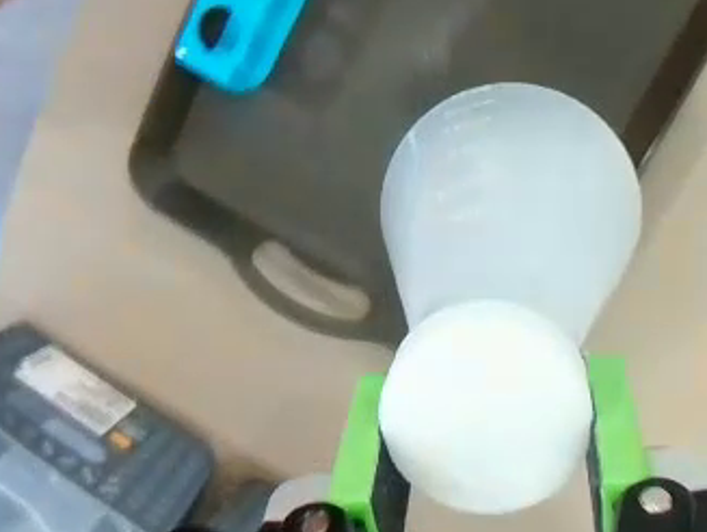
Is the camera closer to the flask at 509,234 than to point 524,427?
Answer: No.
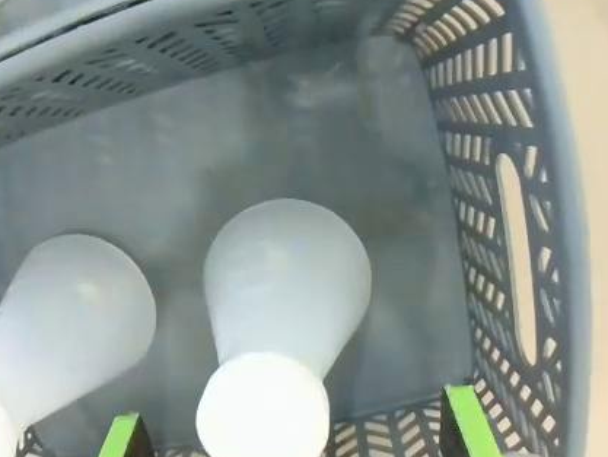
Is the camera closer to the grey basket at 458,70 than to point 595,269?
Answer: Yes.
